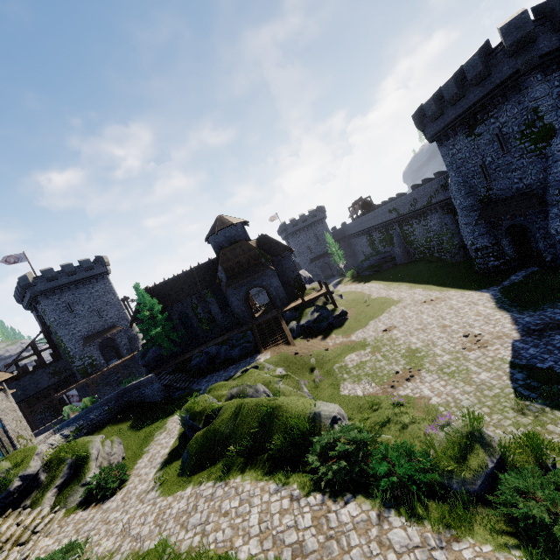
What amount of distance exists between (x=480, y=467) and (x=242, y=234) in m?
32.6

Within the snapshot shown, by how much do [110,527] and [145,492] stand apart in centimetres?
154

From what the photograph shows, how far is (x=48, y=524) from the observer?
40.0 ft

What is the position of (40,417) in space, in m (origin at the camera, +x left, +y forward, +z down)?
(33.17, 38.81, 19.10)

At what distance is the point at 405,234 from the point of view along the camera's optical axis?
4597cm

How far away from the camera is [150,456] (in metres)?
15.7

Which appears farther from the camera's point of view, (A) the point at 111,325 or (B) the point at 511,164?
(A) the point at 111,325

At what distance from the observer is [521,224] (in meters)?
24.1

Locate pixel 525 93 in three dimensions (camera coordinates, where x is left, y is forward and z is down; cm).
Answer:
(-1635, 1866, -1245)

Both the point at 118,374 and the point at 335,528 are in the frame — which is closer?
the point at 335,528

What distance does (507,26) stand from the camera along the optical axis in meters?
17.3

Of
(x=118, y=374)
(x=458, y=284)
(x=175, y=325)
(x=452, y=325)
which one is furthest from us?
(x=118, y=374)

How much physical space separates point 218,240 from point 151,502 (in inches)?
1121

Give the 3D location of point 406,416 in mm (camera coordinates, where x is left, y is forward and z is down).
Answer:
(-5853, 12961, 6298)

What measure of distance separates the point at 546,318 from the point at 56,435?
35.6 metres

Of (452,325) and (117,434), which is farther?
(117,434)

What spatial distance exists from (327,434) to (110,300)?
47933 mm

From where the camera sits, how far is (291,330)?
28141mm

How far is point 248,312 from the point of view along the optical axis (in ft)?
107

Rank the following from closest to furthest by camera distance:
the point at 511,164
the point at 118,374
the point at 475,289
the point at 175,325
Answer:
the point at 511,164 < the point at 475,289 < the point at 175,325 < the point at 118,374

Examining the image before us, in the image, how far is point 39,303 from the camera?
134ft

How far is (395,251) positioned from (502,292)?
2794 centimetres

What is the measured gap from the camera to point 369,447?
28.6 ft
